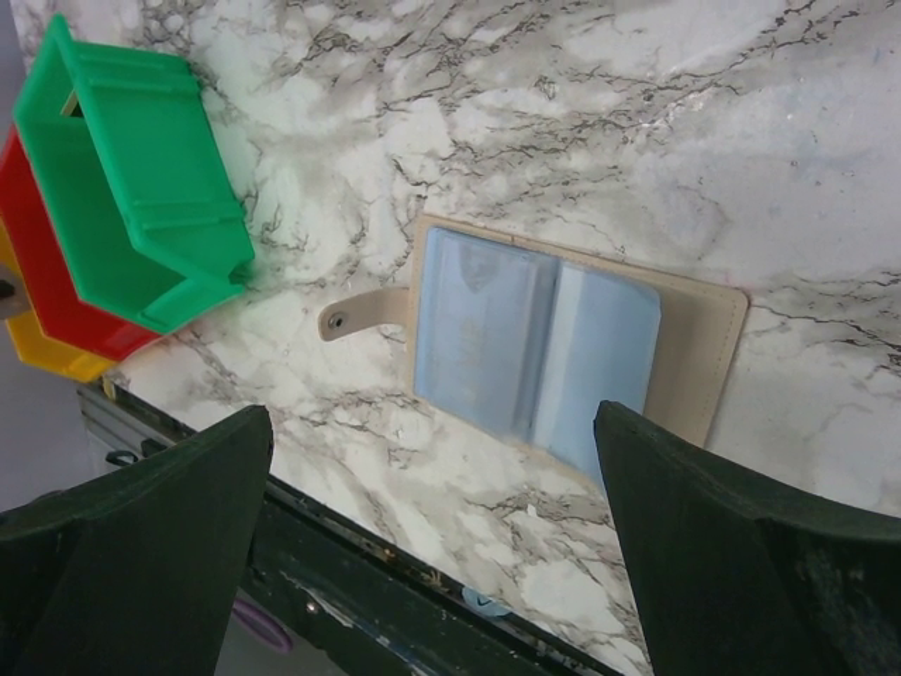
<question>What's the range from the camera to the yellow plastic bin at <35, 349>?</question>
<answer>The camera is 54.9 cm from the yellow plastic bin at <35, 349>.</answer>
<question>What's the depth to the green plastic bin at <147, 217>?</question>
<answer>Maybe 33.0 cm.</answer>
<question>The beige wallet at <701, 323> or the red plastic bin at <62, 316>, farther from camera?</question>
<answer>The more distant is the red plastic bin.</answer>
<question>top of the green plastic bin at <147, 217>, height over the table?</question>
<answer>It reaches 7.9 cm.</answer>
